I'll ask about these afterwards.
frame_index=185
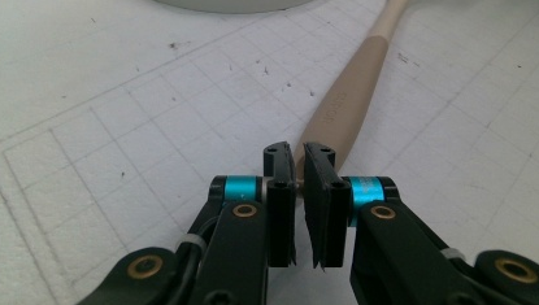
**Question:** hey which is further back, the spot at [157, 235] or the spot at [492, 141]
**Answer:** spot at [492, 141]

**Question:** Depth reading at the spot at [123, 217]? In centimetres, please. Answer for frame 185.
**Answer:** 11.3

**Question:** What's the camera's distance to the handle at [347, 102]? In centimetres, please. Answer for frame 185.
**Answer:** 14.1

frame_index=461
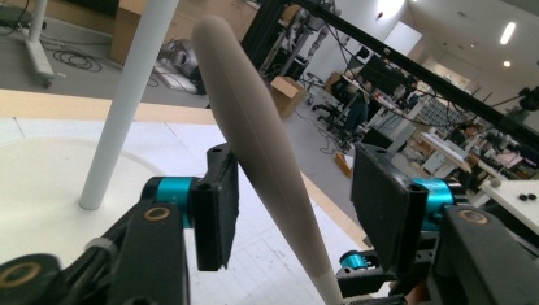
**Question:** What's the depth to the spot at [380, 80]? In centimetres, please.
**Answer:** 363.6

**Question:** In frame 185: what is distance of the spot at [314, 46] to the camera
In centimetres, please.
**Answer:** 18.2

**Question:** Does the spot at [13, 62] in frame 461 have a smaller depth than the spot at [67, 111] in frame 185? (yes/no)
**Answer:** No

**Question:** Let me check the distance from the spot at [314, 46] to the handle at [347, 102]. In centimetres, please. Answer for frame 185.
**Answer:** 6.1

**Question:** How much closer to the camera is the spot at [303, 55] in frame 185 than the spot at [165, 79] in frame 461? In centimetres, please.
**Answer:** 202.6

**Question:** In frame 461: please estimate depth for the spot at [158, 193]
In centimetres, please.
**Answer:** 7.7

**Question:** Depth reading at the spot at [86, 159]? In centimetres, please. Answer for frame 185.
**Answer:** 12.5

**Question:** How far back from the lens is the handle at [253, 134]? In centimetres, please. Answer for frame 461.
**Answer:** 8.4

